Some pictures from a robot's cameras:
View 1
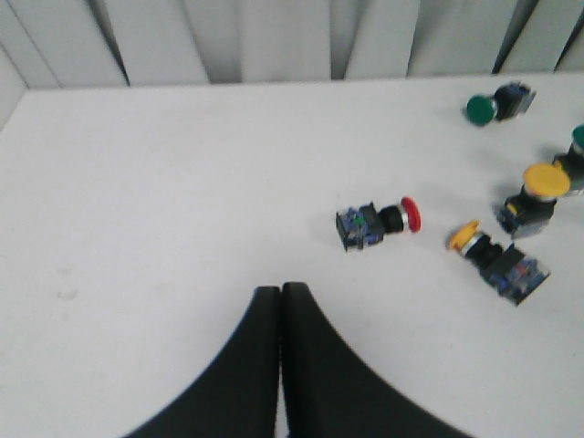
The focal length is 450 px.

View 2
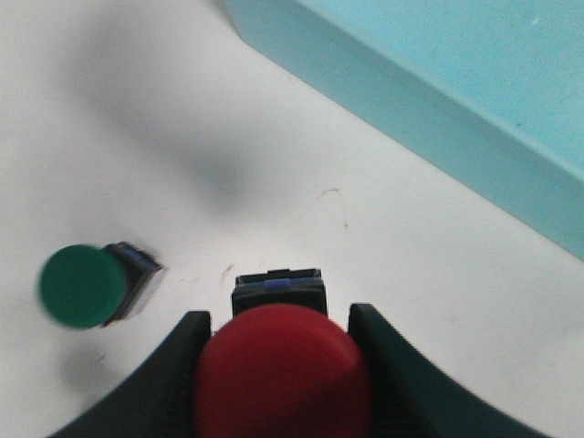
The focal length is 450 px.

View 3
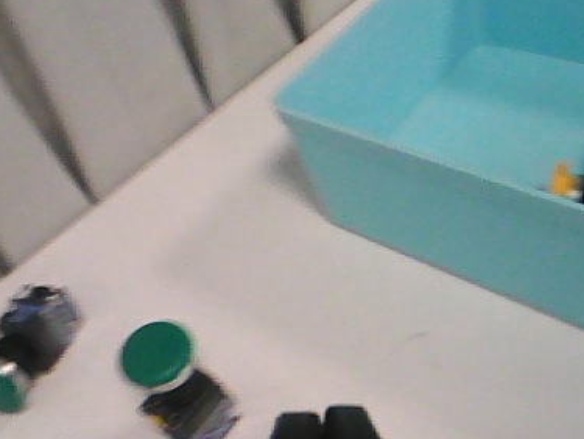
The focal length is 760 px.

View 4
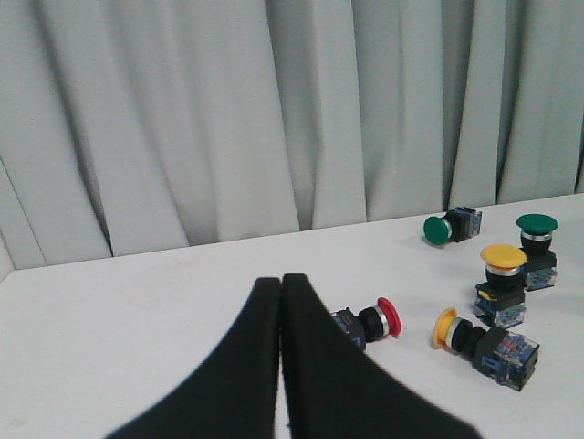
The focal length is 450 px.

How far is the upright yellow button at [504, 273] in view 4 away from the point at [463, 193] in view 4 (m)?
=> 0.28
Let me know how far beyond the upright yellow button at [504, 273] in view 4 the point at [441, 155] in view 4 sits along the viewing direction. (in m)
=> 0.24
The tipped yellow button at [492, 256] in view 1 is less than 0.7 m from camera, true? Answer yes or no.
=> yes
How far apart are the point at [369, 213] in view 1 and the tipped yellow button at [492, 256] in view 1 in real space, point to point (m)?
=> 0.11
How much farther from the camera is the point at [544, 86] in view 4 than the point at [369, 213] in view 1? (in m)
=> 0.19
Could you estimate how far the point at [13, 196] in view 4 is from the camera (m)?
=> 0.59
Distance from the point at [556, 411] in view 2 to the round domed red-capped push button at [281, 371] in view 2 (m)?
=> 0.27
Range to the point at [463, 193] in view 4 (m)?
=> 0.67
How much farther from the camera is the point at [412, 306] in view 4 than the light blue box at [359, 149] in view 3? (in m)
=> 0.07
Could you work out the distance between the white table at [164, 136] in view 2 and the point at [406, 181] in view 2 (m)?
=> 0.16
